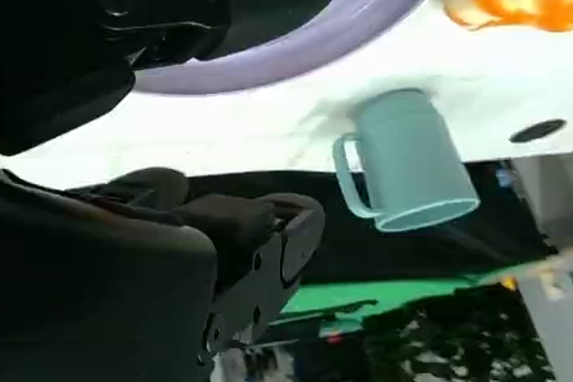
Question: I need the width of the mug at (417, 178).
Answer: 9.5 cm

